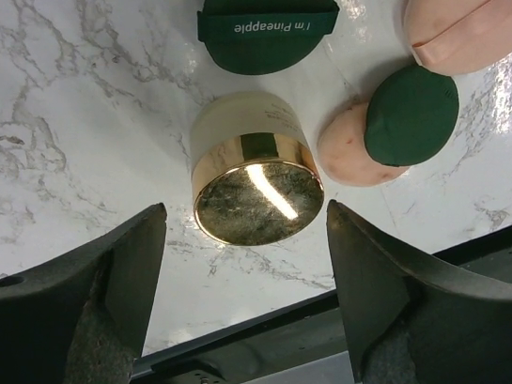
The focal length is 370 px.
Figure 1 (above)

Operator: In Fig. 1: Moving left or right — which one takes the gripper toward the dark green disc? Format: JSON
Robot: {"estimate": "right"}
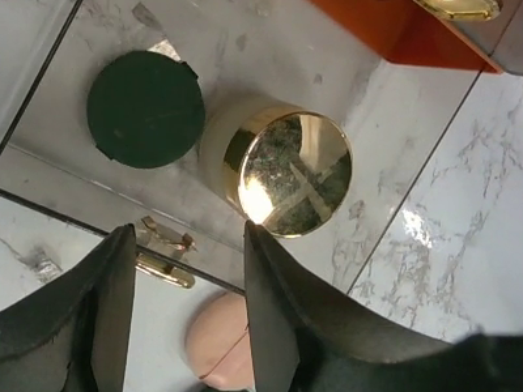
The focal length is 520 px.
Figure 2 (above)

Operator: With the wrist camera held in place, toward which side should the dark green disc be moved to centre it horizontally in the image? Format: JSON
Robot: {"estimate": "right"}
